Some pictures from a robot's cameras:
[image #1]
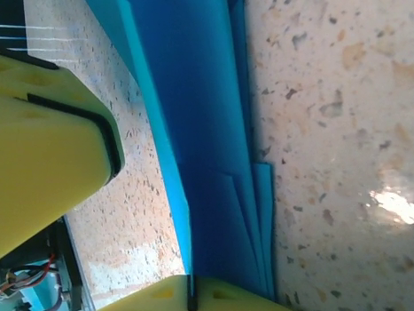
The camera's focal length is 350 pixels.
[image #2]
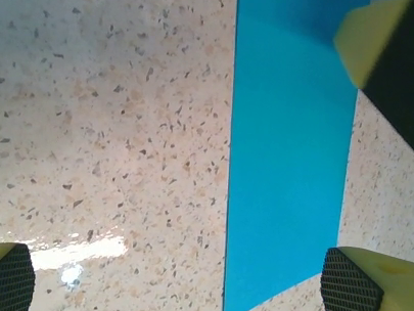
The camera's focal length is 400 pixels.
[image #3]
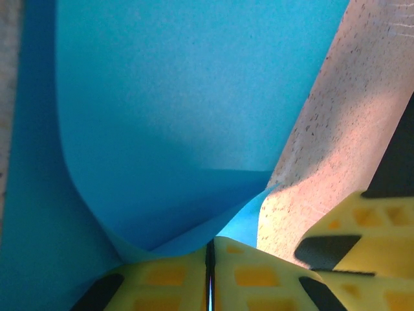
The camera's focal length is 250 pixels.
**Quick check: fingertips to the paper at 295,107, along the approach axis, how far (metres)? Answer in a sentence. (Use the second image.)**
Projected onto the approach axis, the distance from the fingertips to the paper at 295,107 comes to 0.115 meters.

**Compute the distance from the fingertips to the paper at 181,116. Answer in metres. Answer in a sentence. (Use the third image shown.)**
The Euclidean distance from the gripper fingertips to the paper at 181,116 is 0.054 meters.

